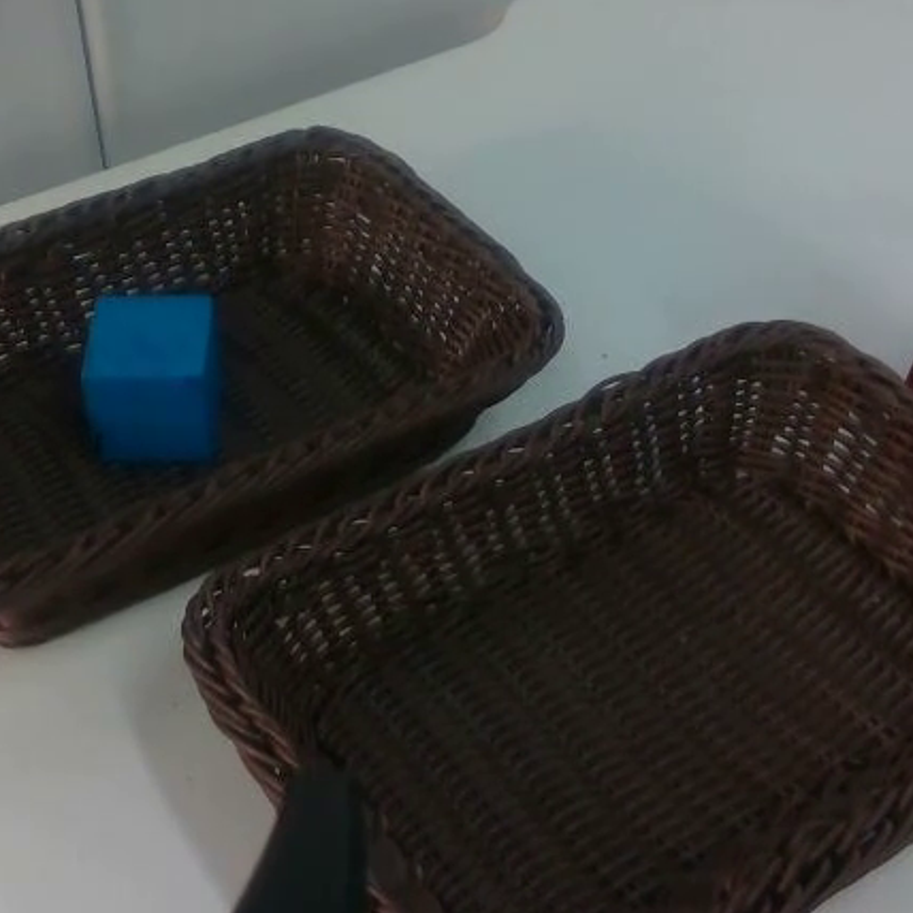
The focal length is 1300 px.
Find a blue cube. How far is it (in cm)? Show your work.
Location: (152, 378)
Edge pixels: (148, 294), (153, 463)
Size in pixels = sqrt((153 - 148)^2 + (463 - 294)^2) = 169 px
True size: about 7.0 cm
Depth = focal length * true size / size in pixels = 1300 * 7.0 / 169 = 53.8 cm
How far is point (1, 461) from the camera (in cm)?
55.8
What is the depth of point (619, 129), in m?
0.746
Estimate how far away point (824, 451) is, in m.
0.525
